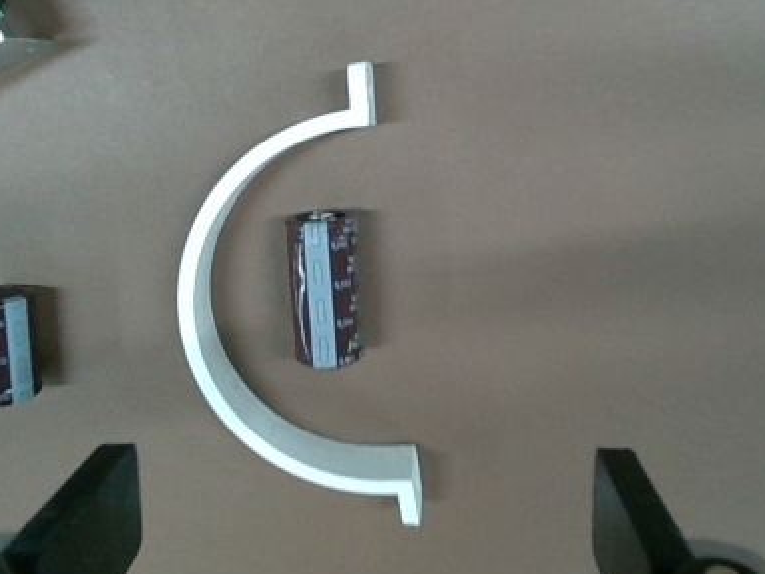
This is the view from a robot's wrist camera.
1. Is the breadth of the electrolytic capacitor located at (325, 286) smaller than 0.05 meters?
yes
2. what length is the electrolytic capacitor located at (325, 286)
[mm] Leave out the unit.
64
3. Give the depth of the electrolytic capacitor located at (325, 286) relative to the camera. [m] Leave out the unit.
0.312
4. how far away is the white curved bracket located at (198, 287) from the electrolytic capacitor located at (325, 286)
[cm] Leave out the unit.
5.7
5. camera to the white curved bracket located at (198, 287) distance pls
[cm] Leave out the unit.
32.5
